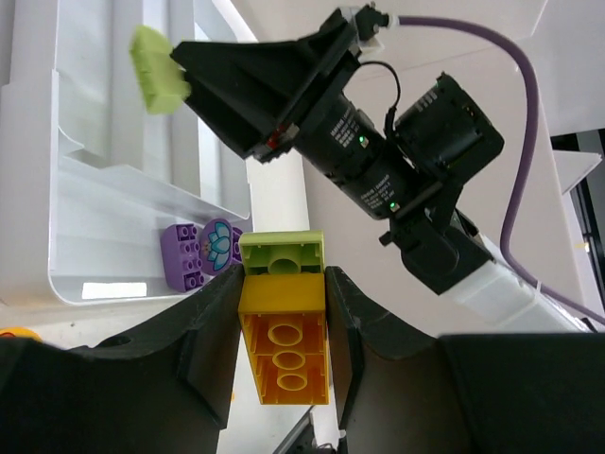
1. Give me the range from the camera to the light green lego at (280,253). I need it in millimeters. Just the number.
146
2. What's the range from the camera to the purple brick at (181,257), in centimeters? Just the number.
34
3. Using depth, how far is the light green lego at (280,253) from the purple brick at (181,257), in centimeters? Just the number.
22
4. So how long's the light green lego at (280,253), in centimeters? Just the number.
3
